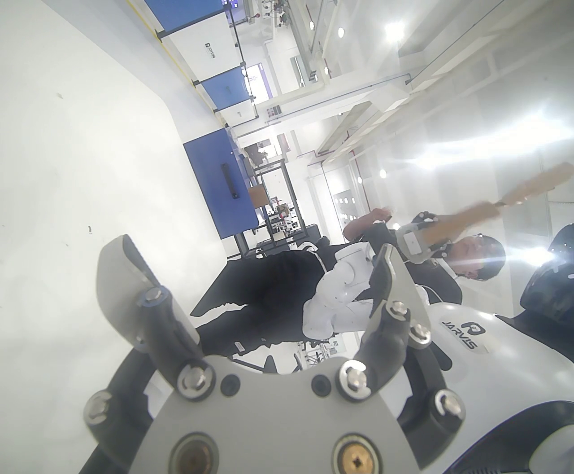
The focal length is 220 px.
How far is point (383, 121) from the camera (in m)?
5.99
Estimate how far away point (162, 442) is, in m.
0.05
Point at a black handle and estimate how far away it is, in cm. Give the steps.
Position in the image: (224, 167)
Opposite edges: (223, 163), (236, 199)
Size in the image = sqrt((236 - 223)^2 + (199 - 163)^2) = 38 px
Real size: about 14.2 cm
Distance from the camera = focal length * real size / size in the image = 220 * 14.2 / 38 = 82.2 cm
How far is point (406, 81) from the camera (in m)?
4.64
